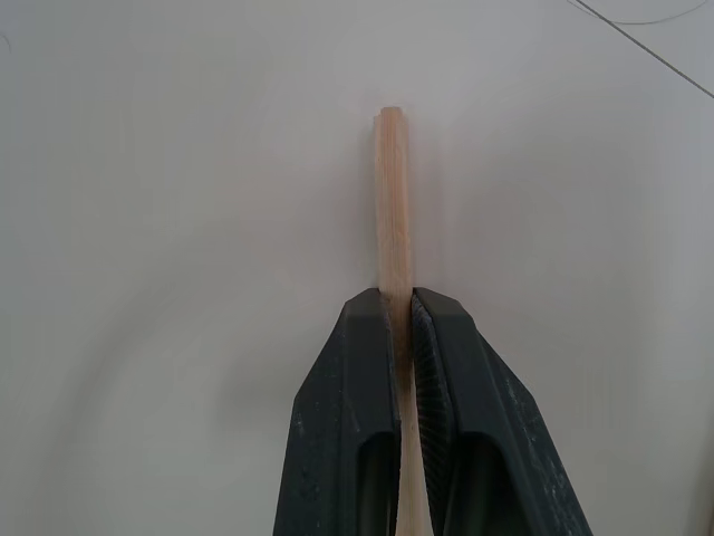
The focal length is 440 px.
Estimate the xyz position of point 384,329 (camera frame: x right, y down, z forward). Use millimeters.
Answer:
(5, 10, 76)

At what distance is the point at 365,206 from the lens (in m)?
0.107

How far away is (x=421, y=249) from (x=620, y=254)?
5.2 cm

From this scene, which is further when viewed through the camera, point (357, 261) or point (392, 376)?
point (357, 261)

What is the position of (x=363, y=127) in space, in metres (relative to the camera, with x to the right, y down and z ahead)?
(0.002, -0.035, 0.110)

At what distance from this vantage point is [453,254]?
10.7cm

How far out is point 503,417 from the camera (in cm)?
6.2

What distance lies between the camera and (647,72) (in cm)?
12.0

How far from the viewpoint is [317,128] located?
109 millimetres

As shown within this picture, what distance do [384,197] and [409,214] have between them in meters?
0.011

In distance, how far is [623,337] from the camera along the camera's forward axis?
109 mm

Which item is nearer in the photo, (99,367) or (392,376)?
(392,376)

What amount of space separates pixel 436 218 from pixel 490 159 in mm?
21

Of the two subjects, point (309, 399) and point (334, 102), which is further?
point (334, 102)

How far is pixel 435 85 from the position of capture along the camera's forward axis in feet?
0.371

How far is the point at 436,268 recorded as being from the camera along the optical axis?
10.7cm

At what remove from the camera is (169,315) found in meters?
0.105

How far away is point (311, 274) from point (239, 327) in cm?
2.1

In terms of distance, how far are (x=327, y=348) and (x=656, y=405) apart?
89mm

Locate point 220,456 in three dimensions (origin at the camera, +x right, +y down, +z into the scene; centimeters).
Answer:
(-3.1, 4.3, 10.0)
